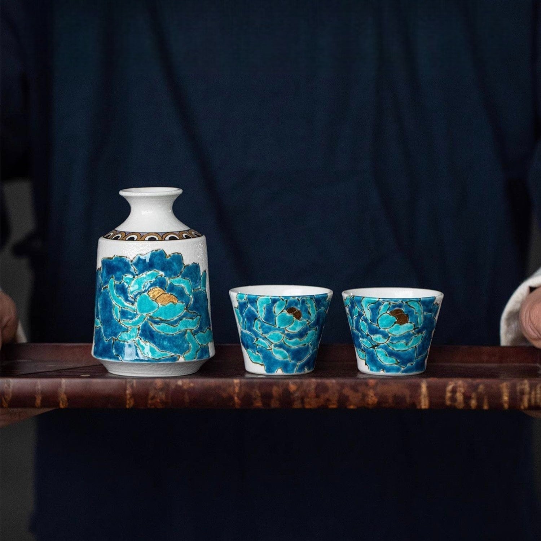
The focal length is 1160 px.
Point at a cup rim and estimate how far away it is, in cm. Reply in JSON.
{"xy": [392, 293], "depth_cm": 87.8}
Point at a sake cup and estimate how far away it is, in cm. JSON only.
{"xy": [280, 326], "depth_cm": 81.1}
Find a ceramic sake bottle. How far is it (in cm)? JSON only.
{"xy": [152, 291], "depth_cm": 80.0}
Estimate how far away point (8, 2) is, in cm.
105.7
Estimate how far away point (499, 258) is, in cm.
108.8
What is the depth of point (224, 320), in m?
1.08
